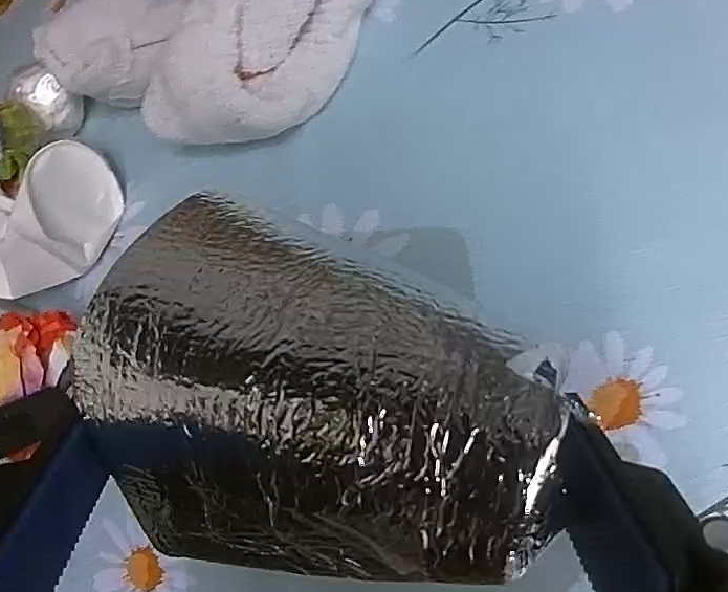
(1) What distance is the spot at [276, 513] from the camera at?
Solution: Close to 3.8in.
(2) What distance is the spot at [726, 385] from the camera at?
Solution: Close to 6.2in.
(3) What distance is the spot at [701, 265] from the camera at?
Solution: Close to 6.6in.
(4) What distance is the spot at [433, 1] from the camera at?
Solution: Close to 9.2in.
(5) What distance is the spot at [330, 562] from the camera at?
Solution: Close to 3.9in.
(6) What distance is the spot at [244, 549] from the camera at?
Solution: Close to 4.1in.
